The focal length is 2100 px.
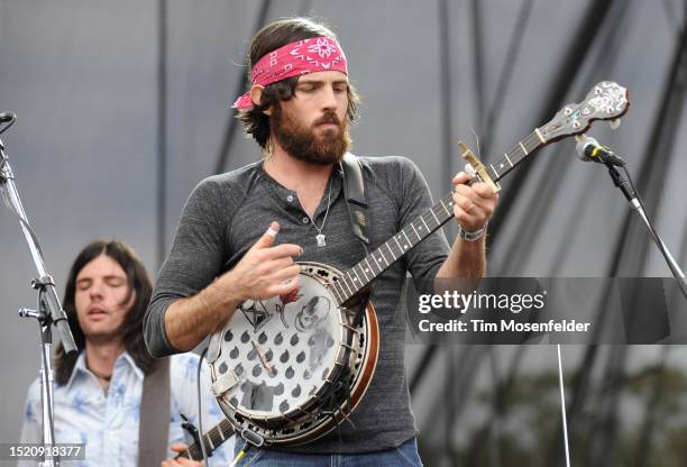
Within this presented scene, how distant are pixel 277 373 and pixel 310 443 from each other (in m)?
0.26

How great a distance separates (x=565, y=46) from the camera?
26.4 ft

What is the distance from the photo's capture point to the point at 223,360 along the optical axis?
205 inches

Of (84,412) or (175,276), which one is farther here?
(84,412)

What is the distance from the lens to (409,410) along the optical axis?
4980 mm

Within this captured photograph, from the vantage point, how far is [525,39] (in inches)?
319

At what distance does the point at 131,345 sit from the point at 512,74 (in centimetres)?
179

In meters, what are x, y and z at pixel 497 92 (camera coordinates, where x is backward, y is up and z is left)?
(-8.05, 0.54, -0.59)

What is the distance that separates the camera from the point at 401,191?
17.6 ft

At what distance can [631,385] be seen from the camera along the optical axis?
764 cm

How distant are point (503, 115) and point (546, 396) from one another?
1095mm

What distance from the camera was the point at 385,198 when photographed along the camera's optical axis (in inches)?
210

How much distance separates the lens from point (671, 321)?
7.66 m

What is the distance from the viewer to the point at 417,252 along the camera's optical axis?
17.0 feet

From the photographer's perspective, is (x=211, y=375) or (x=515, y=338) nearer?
(x=211, y=375)

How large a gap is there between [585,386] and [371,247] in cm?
270

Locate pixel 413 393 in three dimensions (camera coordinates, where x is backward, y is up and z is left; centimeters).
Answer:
(-787, -60, -26)

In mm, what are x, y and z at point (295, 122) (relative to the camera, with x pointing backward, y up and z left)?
(-5375, 283, 122)

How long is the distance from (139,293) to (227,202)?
9.28 ft

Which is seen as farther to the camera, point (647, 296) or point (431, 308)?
point (647, 296)

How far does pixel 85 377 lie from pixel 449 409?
1363mm
